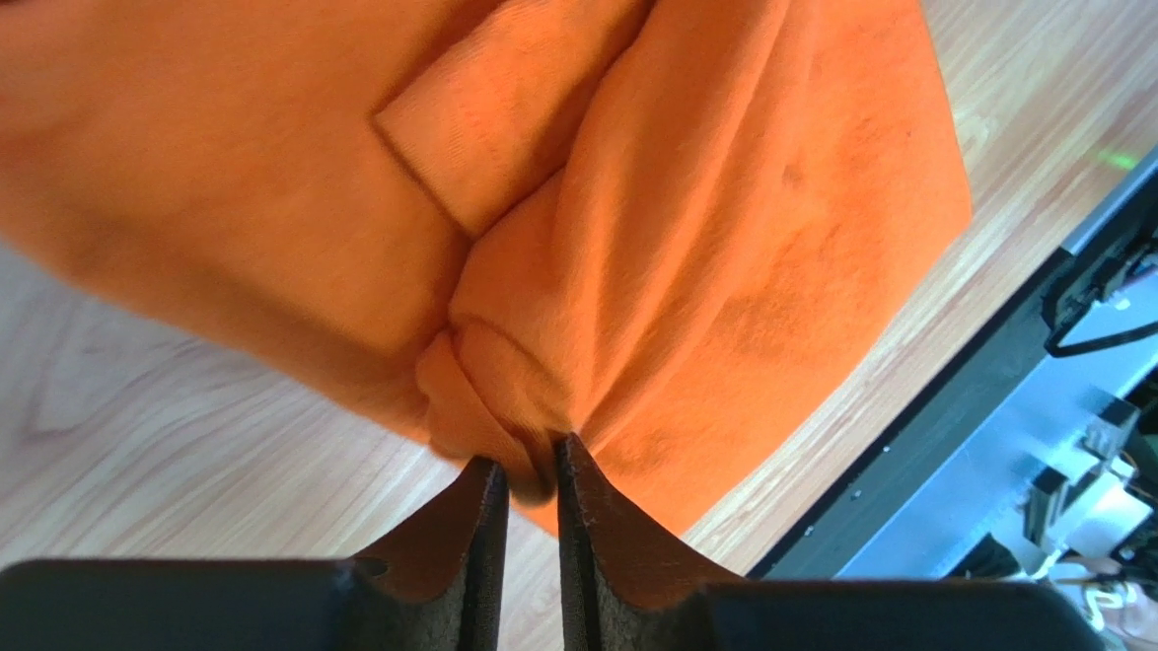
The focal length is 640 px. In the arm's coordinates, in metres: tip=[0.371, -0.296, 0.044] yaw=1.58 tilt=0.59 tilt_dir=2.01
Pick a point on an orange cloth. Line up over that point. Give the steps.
Orange cloth: at (550, 218)
Going straight down, the gripper lands at: (472, 371)
Error right in the picture ≈ 0.007 m
Error up in the picture ≈ 0.052 m
Picture right, in the arm's axes = (cos(yaw), sin(yaw)) = (cos(1.58), sin(1.58)) = (-0.009, 1.000)
Picture up, in the arm's axes = (-sin(yaw), cos(yaw)) = (-1.000, -0.009)
Move = error right × picture right + error up × picture up = 0.007 × (-0.009, 1.000) + 0.052 × (-1.000, -0.009) = (-0.052, 0.007) m
New position = tip + move = (0.371, -0.296) + (-0.052, 0.007) = (0.319, -0.289) m
Length of the move = √((-0.052)² + 0.007²) = 0.052 m
Already lined up (within 0.02 m)? 0.052 ≥ 0.02, so no
